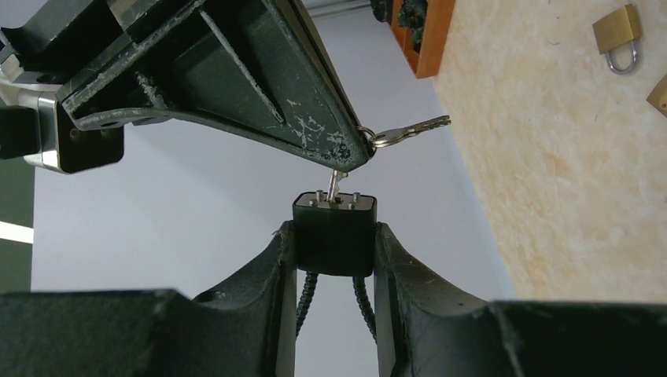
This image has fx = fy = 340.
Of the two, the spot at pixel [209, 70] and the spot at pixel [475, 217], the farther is the spot at pixel [475, 217].
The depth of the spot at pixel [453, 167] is 75.0 cm.
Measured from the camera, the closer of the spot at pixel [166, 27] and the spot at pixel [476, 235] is the spot at pixel [166, 27].
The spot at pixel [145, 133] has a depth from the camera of 78.5 cm.
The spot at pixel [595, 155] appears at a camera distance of 37.9 cm.
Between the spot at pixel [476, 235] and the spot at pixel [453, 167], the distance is 15.4 cm.
